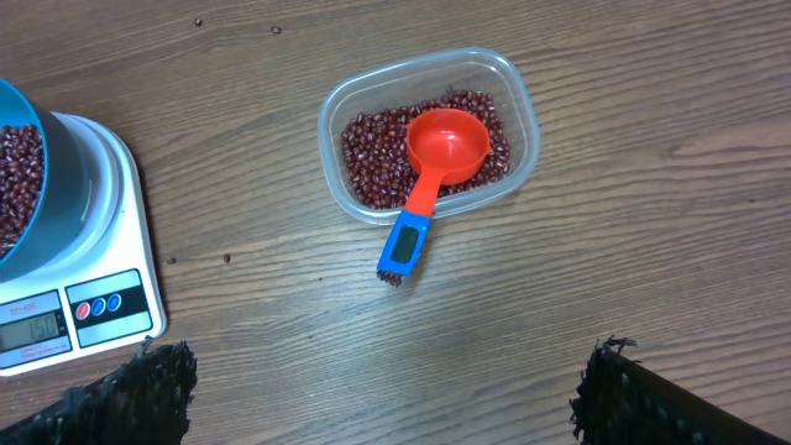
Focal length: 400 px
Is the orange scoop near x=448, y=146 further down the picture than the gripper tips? No
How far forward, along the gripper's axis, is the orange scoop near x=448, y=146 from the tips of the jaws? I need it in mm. Roughly 259 mm
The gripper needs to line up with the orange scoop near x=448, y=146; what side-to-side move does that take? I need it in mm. 45 mm right
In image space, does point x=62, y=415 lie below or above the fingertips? Below
